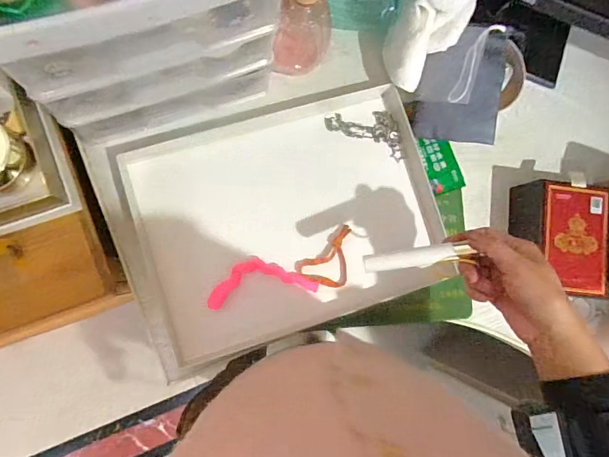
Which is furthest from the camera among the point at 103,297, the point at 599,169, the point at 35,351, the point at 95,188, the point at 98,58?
the point at 35,351

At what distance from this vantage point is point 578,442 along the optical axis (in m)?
0.339

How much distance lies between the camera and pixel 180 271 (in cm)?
49.0

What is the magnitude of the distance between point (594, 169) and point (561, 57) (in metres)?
0.161

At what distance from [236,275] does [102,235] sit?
16.4cm

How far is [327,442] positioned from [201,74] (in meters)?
0.368

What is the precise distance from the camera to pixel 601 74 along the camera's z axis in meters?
0.597

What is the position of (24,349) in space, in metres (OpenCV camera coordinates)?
(-0.791, 0.342, 1.154)

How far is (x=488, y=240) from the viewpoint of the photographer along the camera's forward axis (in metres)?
0.395

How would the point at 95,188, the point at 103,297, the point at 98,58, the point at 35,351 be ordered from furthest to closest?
the point at 35,351 > the point at 95,188 > the point at 103,297 > the point at 98,58

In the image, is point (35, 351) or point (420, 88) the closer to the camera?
point (420, 88)

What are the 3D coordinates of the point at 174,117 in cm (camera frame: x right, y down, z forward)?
(-15.4, -13.2, 49.3)

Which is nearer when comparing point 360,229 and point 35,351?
point 360,229

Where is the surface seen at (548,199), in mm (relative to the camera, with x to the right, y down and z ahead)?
(290, -34, 509)

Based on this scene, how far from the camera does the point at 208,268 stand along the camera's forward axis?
1.635 ft

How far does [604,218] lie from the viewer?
516mm

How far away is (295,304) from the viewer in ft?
1.642

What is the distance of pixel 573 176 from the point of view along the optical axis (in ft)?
1.732

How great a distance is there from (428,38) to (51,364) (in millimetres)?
1261

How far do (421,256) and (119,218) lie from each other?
0.344 meters

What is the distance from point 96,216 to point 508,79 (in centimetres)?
52.9

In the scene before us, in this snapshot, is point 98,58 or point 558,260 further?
point 558,260

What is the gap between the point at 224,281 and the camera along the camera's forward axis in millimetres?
499
